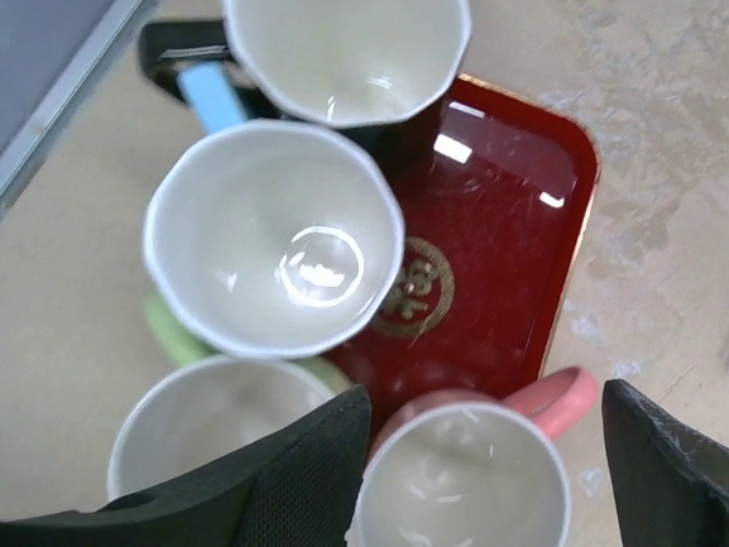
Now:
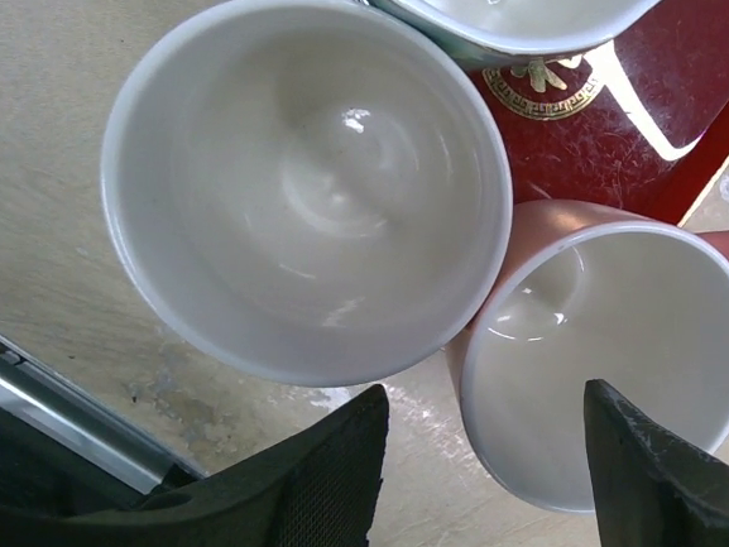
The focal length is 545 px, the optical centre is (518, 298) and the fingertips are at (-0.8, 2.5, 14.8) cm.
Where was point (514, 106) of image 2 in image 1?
[396, 332]
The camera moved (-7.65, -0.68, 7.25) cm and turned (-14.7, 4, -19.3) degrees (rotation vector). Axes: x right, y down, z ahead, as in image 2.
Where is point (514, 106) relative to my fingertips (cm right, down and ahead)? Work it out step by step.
Match in image 1: (396, 332)
Lens distortion: small
Corrected for the turn = (396, 332) rotated by (14.7, -4, 19.3) degrees = (371, 141)
Disparity in x = 371 - 514 = -143 px
Pixels from centre = 371 - 518 = -147 px
Depth = (focal length × move right - pixels from centre × move ahead) / disparity = (545 × (-7.65) - (-147) × 7.25) / (-143) = (-4169.25 - (-1065.75)) / (-143) = -3103.5 / (-143) = 21.7 cm
Right of the camera = (x - centre x) × depth / focal length = (514 - 518) × 21.7 / 545 = -0.2 cm
Down from the camera = (y - centre y) × depth / focal length = (106 - 298) × 21.7 / 545 = -7.6 cm
From the fingertips = (right, down, depth) - fingertips = (-0.2, -7.6, 21.7) - (-0.8, 2.5, 14.8) = (0.6, -10.1, 6.9) cm
Between the fingers? no
